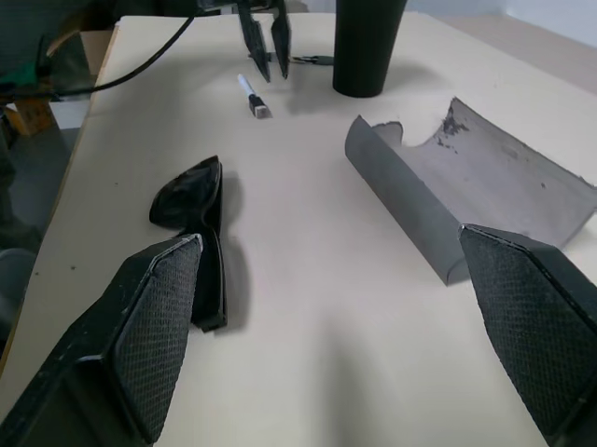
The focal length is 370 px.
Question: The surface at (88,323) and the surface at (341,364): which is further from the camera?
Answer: surface at (341,364)

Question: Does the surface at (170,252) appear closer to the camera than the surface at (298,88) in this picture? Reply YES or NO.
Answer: YES

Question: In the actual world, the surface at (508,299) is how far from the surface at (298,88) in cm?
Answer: 39.1

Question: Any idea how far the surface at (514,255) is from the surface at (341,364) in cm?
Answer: 12.3

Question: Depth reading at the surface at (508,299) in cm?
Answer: 7.8

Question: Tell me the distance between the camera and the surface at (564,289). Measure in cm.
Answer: 6.3

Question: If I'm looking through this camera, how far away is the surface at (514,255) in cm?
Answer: 7.7

